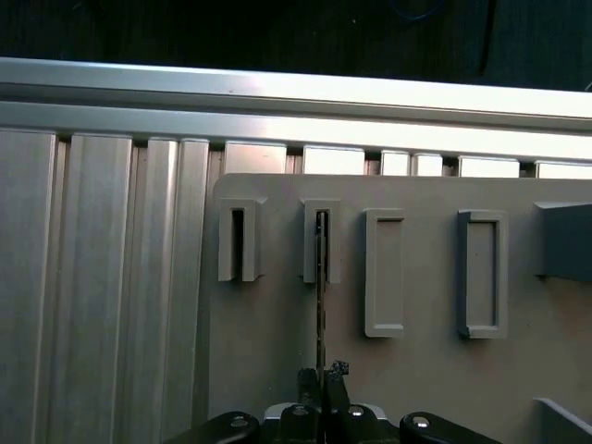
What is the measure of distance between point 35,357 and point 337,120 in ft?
0.638

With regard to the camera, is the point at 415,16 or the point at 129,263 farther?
the point at 415,16

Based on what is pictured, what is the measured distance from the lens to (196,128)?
0.608 feet

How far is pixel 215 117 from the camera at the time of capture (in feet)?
0.609

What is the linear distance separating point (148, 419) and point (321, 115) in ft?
0.582

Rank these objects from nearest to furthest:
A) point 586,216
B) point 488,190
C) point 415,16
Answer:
point 586,216
point 488,190
point 415,16

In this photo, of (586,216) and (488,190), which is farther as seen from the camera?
(488,190)

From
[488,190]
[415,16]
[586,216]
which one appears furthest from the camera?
[415,16]

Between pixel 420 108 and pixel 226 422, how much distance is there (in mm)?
165

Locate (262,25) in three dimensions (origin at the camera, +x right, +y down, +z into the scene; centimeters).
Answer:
(-9.1, -56.6, 102.1)

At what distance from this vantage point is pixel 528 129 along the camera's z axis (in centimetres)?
18.7

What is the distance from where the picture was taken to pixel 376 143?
0.186m

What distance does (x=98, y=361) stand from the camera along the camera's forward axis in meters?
0.184

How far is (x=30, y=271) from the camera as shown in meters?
0.184

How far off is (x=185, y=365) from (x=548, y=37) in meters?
1.305

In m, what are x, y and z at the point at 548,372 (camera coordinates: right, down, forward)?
(0.124, 0.071, 0.178)

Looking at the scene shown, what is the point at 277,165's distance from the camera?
0.185m

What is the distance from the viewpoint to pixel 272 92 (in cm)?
18.5

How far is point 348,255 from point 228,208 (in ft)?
0.205

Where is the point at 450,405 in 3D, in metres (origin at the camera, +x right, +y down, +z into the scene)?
(0.076, 0.088, 0.178)

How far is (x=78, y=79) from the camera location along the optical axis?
184 mm

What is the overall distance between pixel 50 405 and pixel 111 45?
1.110 metres
